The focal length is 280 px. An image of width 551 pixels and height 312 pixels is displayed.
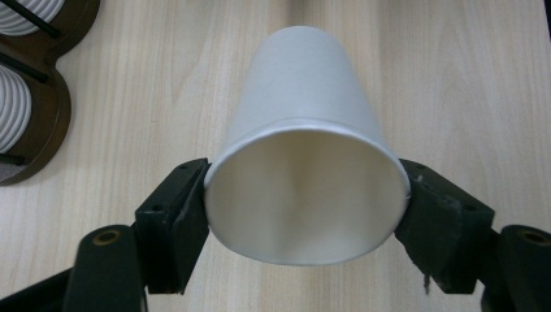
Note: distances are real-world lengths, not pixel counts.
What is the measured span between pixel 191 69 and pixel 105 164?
95mm

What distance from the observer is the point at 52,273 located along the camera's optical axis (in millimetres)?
197

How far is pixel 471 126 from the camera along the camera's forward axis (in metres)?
0.183

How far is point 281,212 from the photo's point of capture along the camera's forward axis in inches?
3.50

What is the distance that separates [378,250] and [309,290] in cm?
5.0

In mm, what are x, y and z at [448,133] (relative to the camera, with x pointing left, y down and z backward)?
(-114, -15, -184)

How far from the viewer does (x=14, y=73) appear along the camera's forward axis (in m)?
0.212

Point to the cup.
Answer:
(306, 189)

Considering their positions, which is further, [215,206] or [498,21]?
[498,21]

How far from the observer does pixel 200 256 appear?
0.187 meters

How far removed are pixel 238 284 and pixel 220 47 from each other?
170 mm

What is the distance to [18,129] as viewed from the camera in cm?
20.3

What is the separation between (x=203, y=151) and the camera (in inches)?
7.91

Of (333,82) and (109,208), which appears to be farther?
(109,208)

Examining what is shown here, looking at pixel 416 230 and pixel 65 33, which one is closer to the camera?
pixel 416 230

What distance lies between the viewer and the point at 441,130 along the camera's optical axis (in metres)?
0.185

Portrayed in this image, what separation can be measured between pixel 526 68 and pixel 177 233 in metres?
0.237

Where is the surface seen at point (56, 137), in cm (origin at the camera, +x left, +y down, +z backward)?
(16.4, -1.4, -20.9)
